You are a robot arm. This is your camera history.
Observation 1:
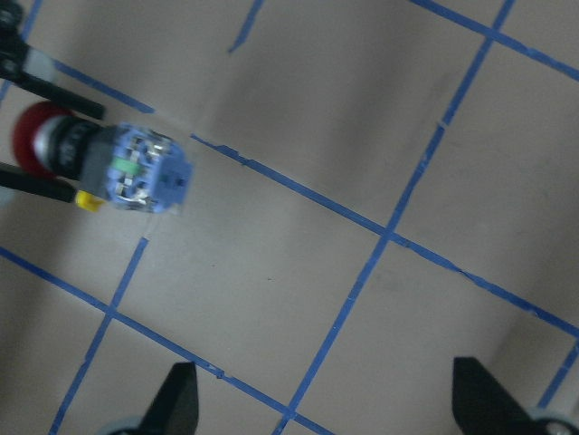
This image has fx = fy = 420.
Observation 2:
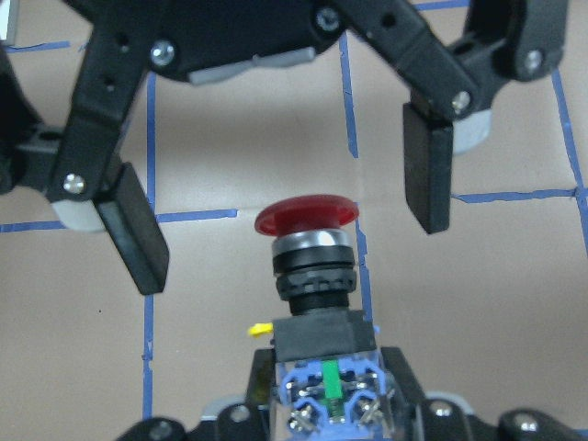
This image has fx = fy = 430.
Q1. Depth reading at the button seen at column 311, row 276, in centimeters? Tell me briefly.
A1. Somewhere near 15.1 centimeters.

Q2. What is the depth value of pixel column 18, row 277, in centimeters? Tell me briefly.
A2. 49.2 centimeters.

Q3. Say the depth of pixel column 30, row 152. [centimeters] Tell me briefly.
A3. Its depth is about 11.9 centimeters.

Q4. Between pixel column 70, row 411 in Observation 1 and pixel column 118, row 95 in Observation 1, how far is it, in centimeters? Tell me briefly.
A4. It's about 39.6 centimeters.

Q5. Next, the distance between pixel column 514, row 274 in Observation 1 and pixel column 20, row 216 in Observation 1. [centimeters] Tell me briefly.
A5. I'd say 58.4 centimeters.

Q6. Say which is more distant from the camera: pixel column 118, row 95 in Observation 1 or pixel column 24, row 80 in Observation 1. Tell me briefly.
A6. Pixel column 118, row 95 in Observation 1 is more distant.

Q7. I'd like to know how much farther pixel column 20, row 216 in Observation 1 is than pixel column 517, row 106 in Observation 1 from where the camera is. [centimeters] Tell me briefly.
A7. 7.0 centimeters.

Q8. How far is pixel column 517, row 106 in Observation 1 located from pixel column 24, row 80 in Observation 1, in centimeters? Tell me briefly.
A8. Around 46.3 centimeters.

